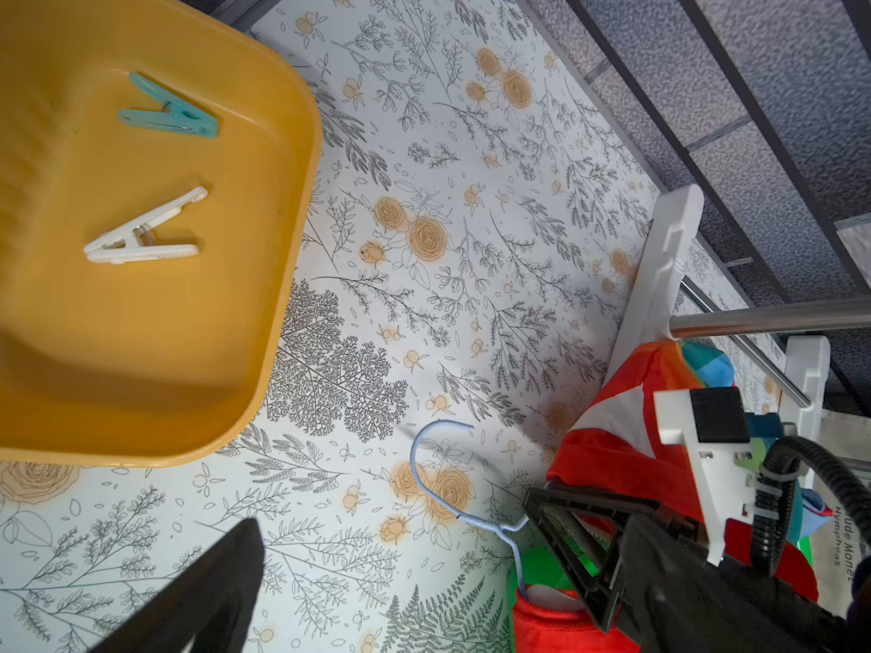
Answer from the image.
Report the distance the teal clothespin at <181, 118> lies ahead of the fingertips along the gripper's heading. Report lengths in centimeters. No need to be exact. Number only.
23
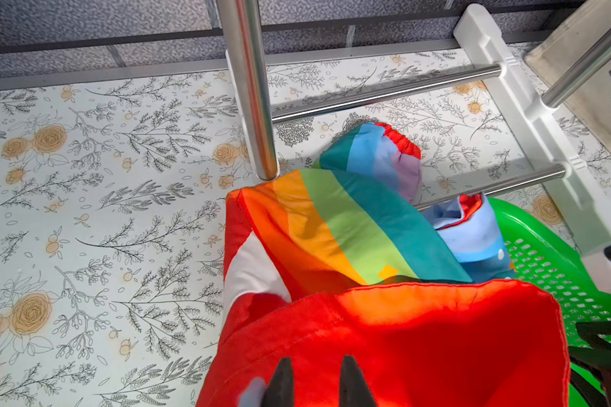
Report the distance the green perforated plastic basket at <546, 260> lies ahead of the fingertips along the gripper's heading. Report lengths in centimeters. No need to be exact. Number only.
17
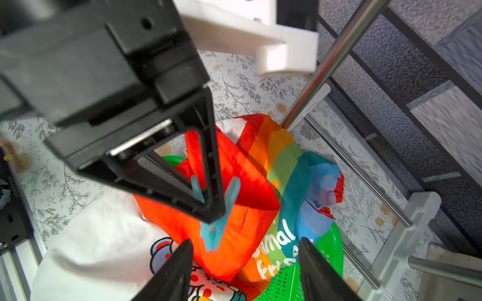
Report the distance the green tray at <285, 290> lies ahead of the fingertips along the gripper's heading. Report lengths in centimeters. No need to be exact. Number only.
12
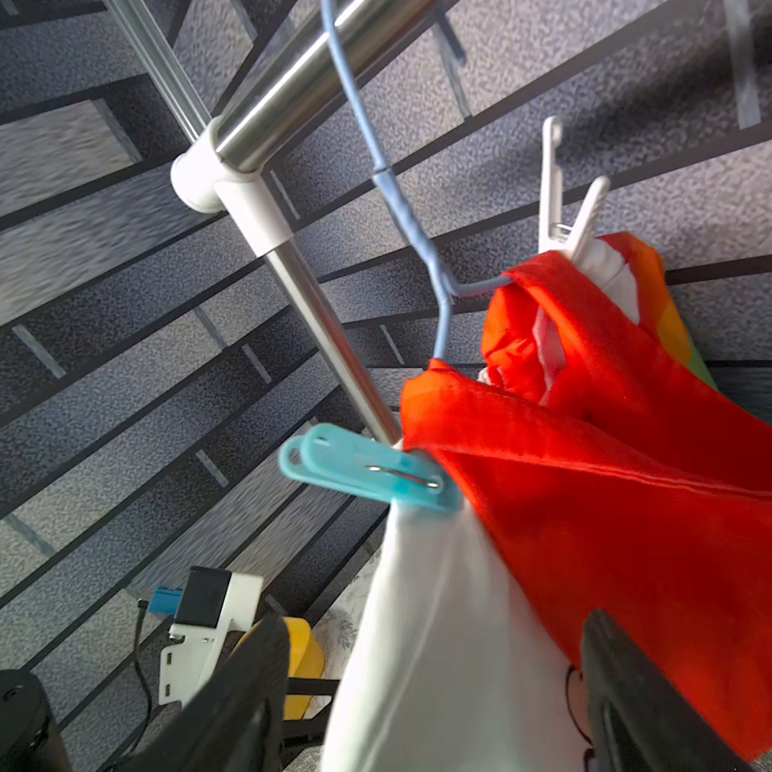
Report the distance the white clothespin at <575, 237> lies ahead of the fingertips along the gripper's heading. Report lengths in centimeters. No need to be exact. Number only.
16
